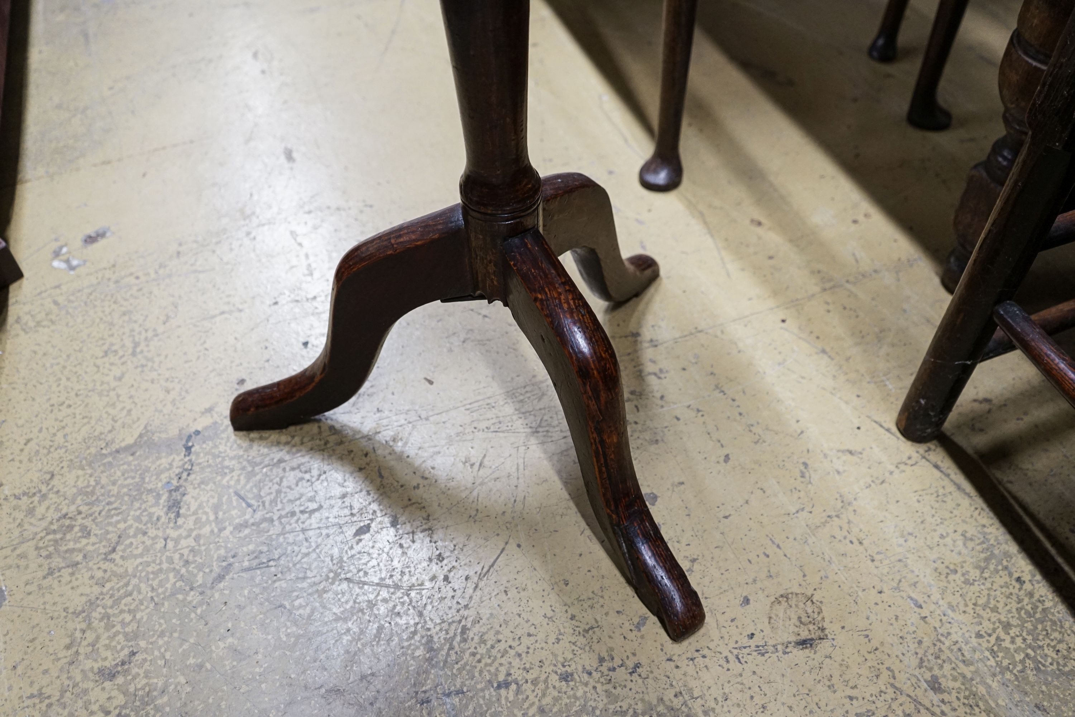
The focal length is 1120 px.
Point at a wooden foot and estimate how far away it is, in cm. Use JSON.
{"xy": [598, 427], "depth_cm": 80.0}
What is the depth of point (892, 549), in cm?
88.7
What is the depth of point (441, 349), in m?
1.06
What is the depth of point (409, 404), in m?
1.01
